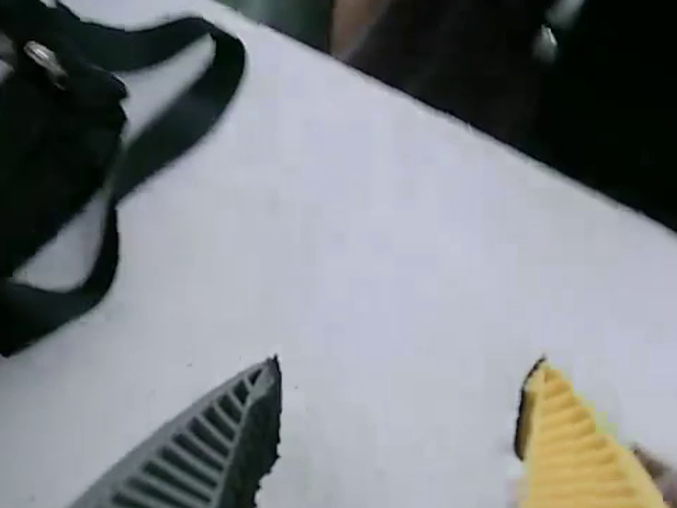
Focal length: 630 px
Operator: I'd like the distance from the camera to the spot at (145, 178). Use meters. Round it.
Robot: The camera is 0.46 m from the spot at (145, 178).
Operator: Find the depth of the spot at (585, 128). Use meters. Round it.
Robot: Close to 0.73 m.
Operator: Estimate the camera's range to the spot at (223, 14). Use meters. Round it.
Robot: Around 0.57 m.
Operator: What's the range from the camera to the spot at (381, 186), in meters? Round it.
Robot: It's about 0.51 m away.
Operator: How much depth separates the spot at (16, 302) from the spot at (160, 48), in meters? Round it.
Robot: By about 0.15 m.
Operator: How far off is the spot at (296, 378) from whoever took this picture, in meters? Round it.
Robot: Around 0.41 m.
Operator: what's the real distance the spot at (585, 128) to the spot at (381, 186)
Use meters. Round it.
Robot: roughly 0.34 m
